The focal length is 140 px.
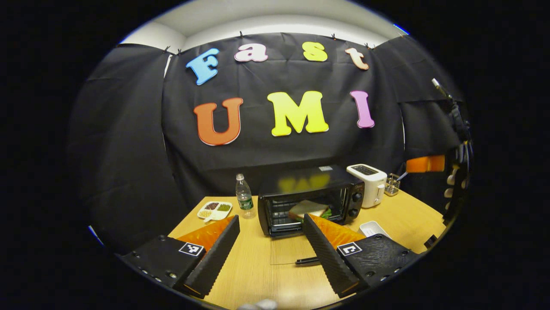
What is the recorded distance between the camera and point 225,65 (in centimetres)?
62.8

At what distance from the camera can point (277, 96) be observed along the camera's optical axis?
0.68 meters

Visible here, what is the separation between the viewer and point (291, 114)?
0.69 m

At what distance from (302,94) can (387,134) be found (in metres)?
0.65

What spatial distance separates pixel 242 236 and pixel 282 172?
300mm

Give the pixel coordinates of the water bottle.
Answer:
[243,196]

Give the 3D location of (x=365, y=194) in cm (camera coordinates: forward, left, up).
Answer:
(40.8, -34.4, -15.4)

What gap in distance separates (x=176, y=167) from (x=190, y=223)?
434 millimetres

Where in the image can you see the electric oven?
(312, 196)

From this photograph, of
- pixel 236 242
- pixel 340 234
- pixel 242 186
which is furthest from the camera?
pixel 242 186

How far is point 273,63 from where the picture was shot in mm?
646

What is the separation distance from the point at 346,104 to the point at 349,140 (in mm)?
250

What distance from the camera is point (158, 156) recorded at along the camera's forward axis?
0.57 m

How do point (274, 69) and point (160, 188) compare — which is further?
point (274, 69)

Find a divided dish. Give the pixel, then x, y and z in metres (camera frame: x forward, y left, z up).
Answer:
(215, 209), at (0.514, 0.248, -0.254)

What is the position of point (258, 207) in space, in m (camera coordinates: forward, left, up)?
(0.344, 0.041, -0.152)

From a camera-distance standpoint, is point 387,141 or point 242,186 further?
point 387,141

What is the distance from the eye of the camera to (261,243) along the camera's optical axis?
34.9 cm

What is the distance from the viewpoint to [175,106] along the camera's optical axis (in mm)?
608

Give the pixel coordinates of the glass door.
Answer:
[285, 250]

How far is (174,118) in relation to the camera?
2.009 ft

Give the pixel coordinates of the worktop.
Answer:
(258,275)
